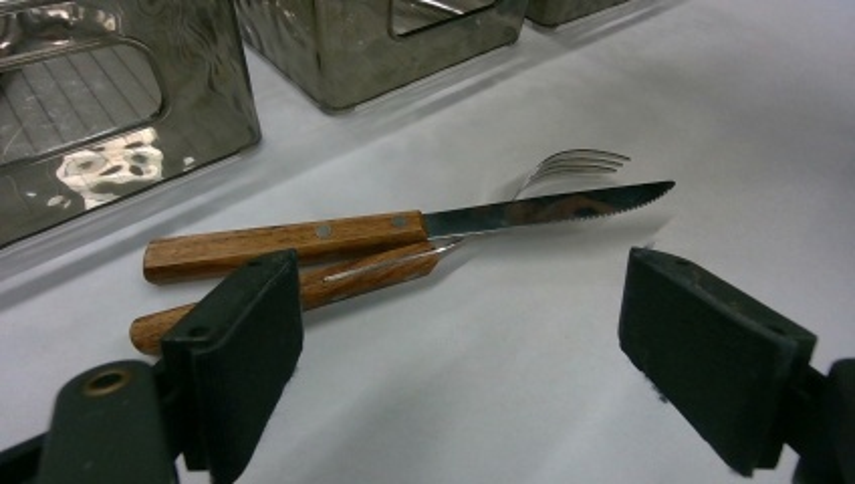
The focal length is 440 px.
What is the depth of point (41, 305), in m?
0.144
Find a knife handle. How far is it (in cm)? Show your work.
Location: (200, 257)
Opposite edges: (144, 263), (424, 228)
Span in the image = √((424 - 144)² + (263 - 228)²) = 282 px
Physical span ≈ 9.6 cm
Depth = focal length · physical span / span in the image = 440 · 9.6 / 282 = 15.0 cm
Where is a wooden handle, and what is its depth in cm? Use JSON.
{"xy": [345, 279], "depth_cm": 14.8}
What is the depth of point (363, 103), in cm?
22.9
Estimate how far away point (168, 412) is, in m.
0.061
